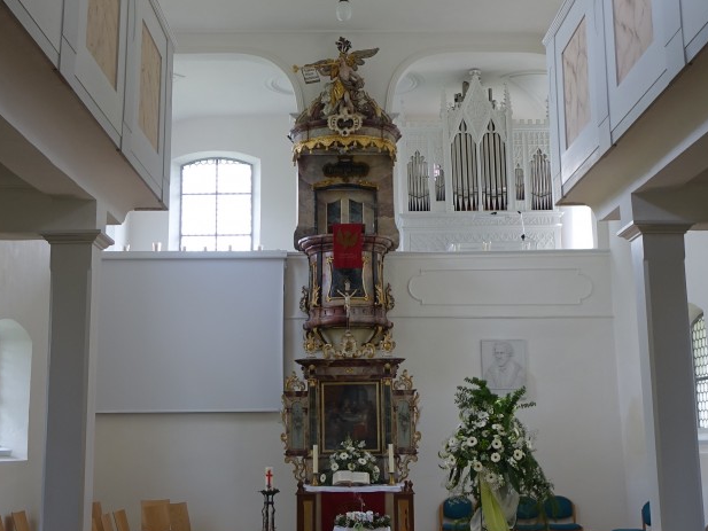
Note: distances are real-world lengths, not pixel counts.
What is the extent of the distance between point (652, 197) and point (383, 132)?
7.13 meters

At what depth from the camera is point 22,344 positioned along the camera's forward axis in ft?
38.2

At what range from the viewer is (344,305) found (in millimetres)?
12702

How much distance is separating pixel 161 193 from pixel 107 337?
22.7 ft

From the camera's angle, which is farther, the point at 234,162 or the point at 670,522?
the point at 234,162

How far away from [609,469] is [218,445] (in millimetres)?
5092

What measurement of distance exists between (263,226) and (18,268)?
18.3ft

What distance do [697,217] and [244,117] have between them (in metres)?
11.4

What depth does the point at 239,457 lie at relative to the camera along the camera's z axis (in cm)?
1357

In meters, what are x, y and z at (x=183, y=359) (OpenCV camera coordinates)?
(-2.24, 1.23, 13.71)

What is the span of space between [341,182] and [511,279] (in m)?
2.74

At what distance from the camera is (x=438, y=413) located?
45.2 feet

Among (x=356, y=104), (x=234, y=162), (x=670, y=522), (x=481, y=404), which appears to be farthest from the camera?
(x=234, y=162)

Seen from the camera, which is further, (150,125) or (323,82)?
(323,82)

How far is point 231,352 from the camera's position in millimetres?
13694

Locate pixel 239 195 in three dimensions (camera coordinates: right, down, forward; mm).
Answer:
(-1833, -1120, 16628)

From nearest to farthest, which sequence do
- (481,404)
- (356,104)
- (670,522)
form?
1. (670,522)
2. (481,404)
3. (356,104)

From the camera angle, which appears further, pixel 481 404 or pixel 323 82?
pixel 323 82

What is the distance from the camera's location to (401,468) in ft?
40.3

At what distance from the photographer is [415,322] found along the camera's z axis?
13963 mm

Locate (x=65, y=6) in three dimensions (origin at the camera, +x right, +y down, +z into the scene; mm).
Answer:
(-1300, -1170, 4667)

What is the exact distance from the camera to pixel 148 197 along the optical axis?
7225 mm

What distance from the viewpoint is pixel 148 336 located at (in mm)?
13731
